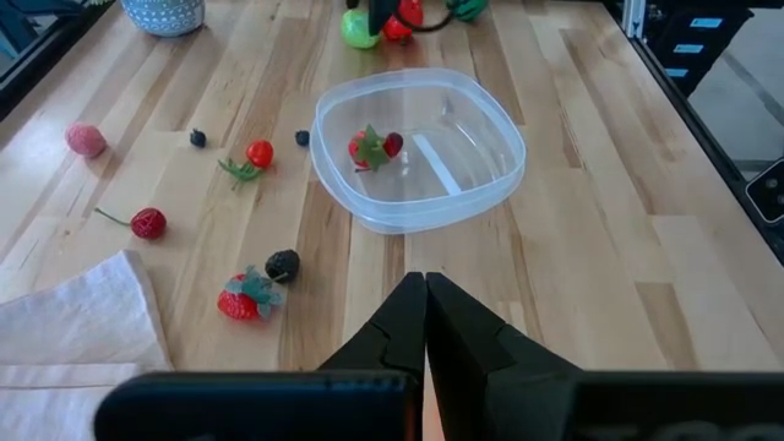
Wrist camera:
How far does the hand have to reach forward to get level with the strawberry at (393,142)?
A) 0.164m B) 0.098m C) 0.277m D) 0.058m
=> C
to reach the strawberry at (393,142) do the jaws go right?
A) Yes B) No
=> B
